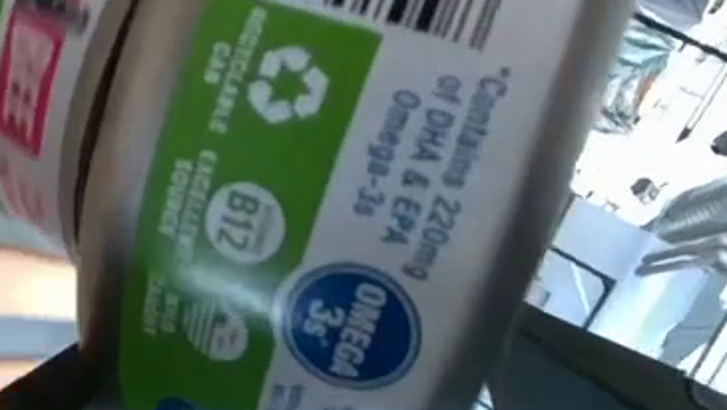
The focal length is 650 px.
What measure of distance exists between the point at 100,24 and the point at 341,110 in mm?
28

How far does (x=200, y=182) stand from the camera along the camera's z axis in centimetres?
6.5

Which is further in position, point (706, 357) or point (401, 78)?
point (706, 357)

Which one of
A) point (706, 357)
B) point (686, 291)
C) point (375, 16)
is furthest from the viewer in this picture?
point (686, 291)

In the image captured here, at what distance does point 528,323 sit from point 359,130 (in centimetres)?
4.8

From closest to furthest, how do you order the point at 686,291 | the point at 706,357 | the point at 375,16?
the point at 375,16
the point at 706,357
the point at 686,291

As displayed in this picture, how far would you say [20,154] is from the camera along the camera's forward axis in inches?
3.00

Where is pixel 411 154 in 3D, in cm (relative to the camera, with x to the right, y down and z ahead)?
(0.4, -0.5, 6.3)

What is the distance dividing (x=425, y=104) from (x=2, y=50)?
0.049 m

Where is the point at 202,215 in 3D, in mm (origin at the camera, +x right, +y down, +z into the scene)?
(-17, 1, 66)

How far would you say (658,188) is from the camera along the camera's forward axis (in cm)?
411.5

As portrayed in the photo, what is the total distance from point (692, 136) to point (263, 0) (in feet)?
14.195

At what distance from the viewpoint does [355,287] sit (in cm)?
6.6

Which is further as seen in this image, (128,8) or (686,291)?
(686,291)

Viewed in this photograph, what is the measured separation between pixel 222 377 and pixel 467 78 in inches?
1.63

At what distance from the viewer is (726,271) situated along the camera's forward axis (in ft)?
12.636

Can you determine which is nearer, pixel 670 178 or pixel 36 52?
pixel 36 52

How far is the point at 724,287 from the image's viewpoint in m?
3.788

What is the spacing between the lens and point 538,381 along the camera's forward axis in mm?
90

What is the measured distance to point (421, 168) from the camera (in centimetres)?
6.3

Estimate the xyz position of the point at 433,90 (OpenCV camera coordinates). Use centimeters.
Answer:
(0.6, -1.1, 6.3)

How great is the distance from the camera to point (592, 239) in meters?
4.189
